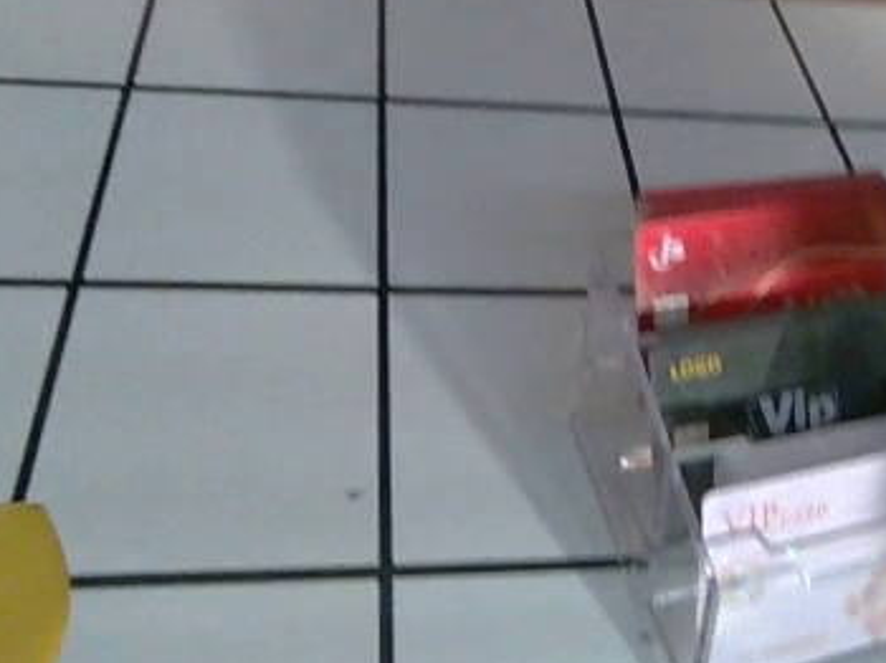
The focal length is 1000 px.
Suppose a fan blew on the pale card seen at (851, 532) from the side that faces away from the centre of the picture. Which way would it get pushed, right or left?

left

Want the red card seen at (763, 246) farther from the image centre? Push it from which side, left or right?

left

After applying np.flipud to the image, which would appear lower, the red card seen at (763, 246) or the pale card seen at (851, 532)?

the red card

